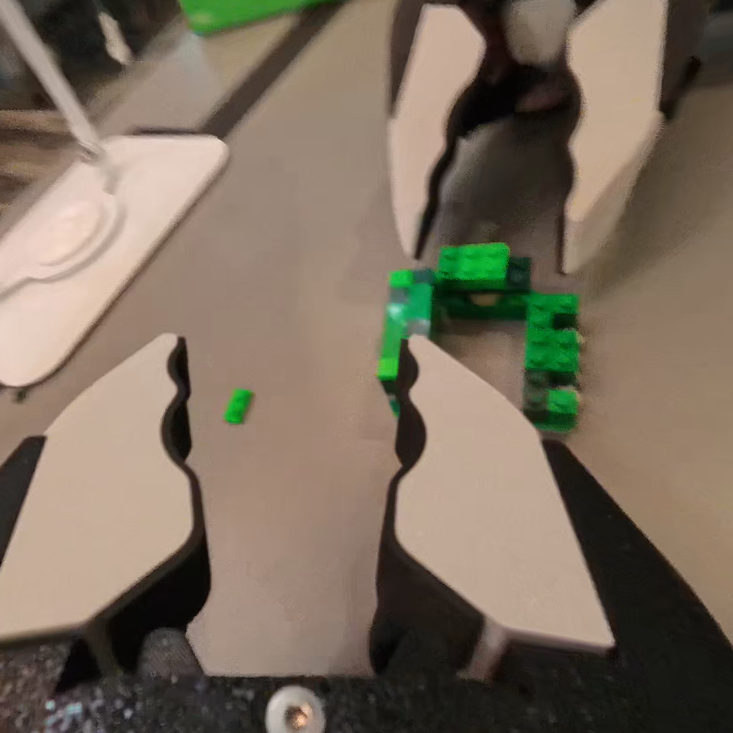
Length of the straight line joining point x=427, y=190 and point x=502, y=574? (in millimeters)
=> ~166 millimetres
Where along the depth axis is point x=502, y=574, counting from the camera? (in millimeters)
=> ~71 millimetres
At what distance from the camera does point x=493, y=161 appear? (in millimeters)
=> ~269 millimetres
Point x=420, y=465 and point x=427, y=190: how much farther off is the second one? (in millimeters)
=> ~117 millimetres
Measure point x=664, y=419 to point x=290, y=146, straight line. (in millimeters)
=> ~268 millimetres
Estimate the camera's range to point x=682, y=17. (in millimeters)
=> ~174 millimetres
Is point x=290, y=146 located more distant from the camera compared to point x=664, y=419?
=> yes
